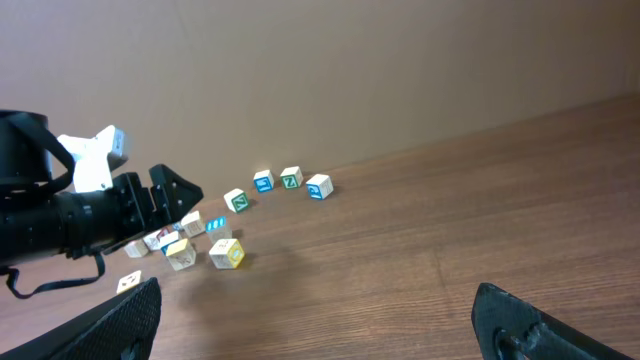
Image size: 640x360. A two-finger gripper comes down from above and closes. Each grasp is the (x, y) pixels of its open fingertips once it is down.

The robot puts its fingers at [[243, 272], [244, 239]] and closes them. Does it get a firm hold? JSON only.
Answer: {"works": false, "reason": "slips"}

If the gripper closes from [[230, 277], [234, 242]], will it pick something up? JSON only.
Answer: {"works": true}

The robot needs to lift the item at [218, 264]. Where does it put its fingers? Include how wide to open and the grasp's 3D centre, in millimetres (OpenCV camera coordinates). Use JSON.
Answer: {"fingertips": [[208, 271], [250, 247]], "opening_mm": 63, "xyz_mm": [-120, 111, 448]}

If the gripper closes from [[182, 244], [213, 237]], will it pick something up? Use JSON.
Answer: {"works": false, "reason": "misses"}

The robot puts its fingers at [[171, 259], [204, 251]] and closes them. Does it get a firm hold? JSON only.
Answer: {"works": true}

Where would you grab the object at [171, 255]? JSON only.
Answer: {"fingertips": [[168, 278], [201, 244]]}

